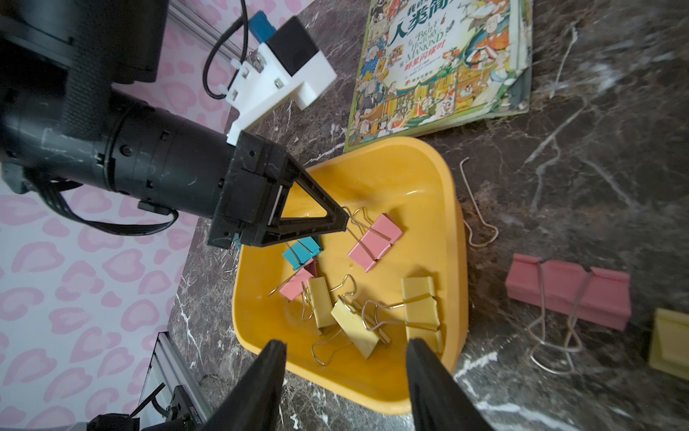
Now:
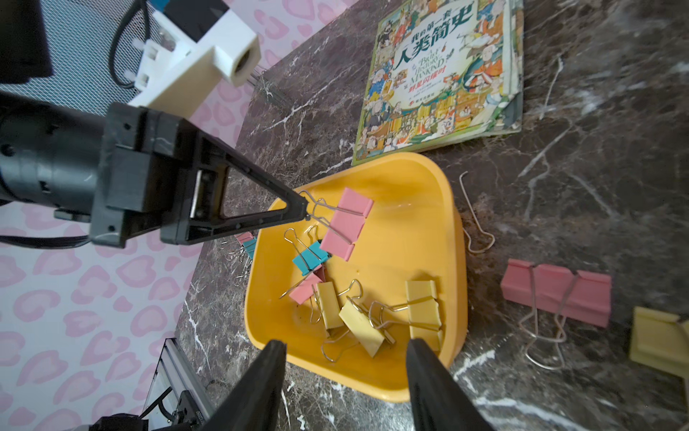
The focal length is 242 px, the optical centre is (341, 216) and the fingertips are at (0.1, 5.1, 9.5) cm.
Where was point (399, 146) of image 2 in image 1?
[394, 131]
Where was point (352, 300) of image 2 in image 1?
[344, 298]
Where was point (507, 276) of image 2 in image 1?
[512, 273]
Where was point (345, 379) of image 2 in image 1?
[337, 386]
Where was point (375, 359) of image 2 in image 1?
[369, 361]
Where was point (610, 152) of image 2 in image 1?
[630, 134]
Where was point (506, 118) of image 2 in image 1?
[513, 97]
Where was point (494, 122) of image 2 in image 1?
[499, 102]
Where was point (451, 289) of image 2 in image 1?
[451, 287]
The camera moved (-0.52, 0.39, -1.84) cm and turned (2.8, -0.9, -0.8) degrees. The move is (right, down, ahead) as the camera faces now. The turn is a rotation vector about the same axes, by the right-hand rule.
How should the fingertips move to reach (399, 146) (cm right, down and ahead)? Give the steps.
In image 1: (394, 131)
Lens distortion: small
Without the rotation = (394, 131) rotated by (-2.8, 0.9, 0.8) degrees = (398, 145)
Parallax in x = 398 - 399 = -1 px, too small to triangulate
Depth ≈ 27.5 cm
Right of the camera ≈ 6.6 cm
Down from the camera ≈ -7.4 cm
From the fingertips = (right, down, depth) - fingertips = (6.6, -7.4, 27.5) - (0.1, 5.1, 9.5) = (6.5, -12.5, 18.0) cm
Would closing now pinch that exact spot? no
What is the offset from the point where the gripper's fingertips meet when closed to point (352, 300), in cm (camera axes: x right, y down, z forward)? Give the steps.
In image 1: (344, 298)
Lens distortion: small, but non-square pixels can throw off triangulation
Depth ≈ 23.3 cm
Right of the camera ≈ 1.0 cm
Down from the camera ≈ 7.5 cm
From the fingertips = (right, down, depth) - fingertips = (1.0, 7.5, 23.3) - (0.1, 5.1, 9.5) = (0.9, 2.4, 13.8) cm
Would closing now pinch that exact spot? no
